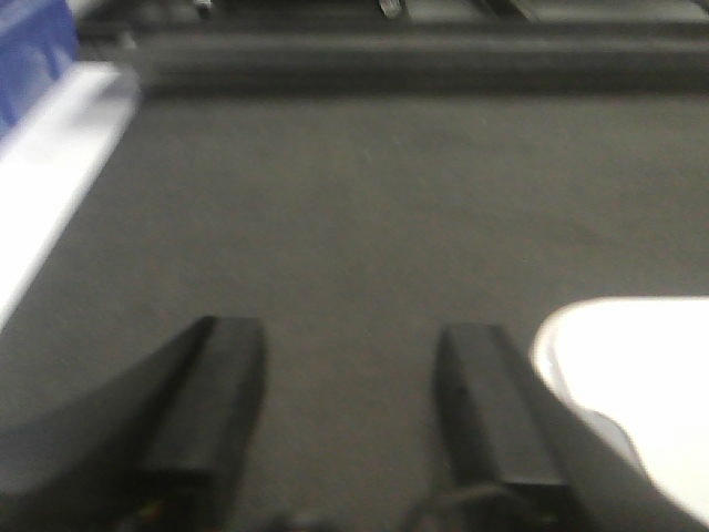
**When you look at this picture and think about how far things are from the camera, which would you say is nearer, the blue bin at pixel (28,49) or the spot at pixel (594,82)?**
the blue bin at pixel (28,49)

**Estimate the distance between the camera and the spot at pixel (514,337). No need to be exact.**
approximately 509 millimetres

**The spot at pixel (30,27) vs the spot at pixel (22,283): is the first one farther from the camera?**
yes

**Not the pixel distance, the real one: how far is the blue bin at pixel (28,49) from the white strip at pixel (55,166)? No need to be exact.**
approximately 212 millimetres

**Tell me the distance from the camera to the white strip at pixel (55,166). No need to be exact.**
approximately 736 millimetres

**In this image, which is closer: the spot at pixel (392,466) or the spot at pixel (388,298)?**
the spot at pixel (392,466)

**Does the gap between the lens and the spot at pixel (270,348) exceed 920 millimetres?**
no

